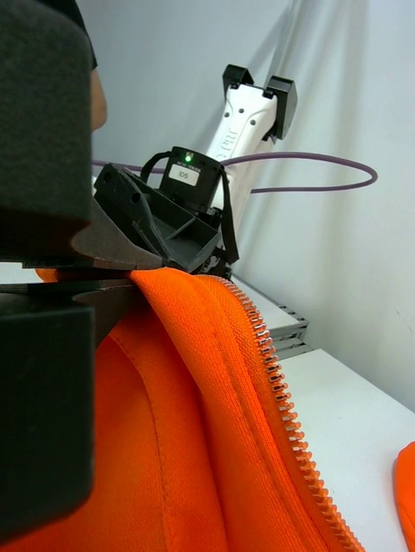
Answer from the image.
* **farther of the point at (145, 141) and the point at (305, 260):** the point at (145, 141)
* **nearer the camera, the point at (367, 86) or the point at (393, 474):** the point at (393, 474)
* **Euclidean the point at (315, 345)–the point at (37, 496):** 34 inches
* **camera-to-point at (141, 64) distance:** 50 inches
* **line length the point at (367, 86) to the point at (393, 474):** 29 inches
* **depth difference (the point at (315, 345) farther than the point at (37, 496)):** 32 inches
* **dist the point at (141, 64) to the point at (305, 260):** 39 inches
